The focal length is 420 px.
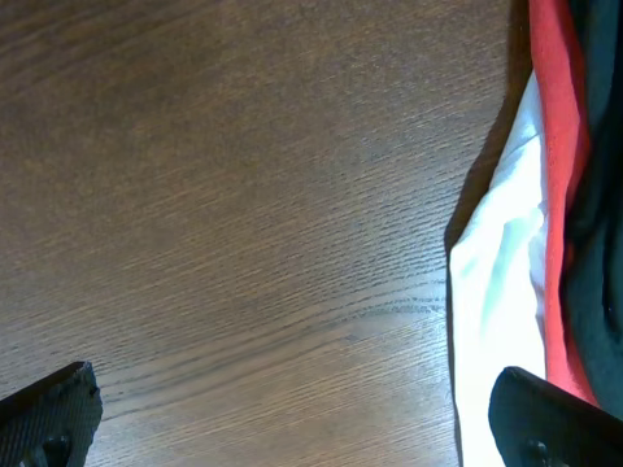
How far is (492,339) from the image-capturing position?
23.4 centimetres

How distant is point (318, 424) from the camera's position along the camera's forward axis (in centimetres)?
24.7

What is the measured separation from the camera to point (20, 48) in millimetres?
175

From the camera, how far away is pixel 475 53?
0.19 metres

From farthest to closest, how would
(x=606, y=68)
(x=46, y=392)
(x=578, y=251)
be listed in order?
(x=578, y=251), (x=606, y=68), (x=46, y=392)

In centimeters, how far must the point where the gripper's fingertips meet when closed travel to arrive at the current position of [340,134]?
13.1

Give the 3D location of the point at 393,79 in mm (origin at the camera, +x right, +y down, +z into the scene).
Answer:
(37, -69, 191)

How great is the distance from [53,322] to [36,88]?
117mm

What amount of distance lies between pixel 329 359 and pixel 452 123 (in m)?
0.14

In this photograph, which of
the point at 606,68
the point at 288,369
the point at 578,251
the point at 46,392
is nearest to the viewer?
the point at 46,392

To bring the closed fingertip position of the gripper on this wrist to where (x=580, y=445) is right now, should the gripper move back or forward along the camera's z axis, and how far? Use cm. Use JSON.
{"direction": "back", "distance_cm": 2.6}

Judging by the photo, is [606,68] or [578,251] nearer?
[606,68]

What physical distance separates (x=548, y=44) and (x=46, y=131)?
22.2 centimetres

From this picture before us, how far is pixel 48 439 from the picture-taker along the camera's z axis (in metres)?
0.07

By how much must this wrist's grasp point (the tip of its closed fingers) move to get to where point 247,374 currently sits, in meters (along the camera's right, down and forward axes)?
(-0.032, 0.044, 0.138)

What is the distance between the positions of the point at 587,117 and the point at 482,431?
0.18 meters

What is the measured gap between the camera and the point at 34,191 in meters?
0.19

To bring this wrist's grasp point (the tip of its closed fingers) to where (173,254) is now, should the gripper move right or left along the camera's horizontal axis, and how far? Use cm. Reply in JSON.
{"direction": "left", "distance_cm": 6.5}

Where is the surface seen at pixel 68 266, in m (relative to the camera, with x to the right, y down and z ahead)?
(-0.123, 0.017, 0.206)

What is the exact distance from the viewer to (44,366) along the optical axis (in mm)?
222

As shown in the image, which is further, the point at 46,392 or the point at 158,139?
the point at 158,139

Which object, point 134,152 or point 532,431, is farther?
point 134,152

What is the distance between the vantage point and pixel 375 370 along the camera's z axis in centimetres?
23.8

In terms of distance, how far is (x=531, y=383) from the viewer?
0.275 ft

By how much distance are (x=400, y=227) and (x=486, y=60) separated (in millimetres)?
85

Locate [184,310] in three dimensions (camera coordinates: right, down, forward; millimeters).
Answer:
(-66, 40, 218)

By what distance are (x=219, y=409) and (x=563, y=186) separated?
0.695 feet
